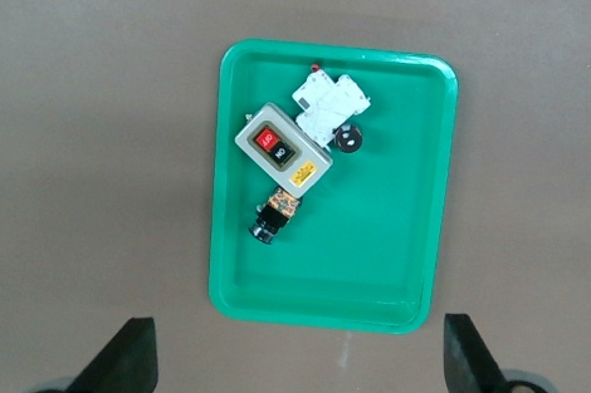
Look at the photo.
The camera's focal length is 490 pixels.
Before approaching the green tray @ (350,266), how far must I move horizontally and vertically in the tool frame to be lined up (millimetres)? right: 30 mm; down: 130 mm
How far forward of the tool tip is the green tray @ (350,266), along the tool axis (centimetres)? 42.4 cm
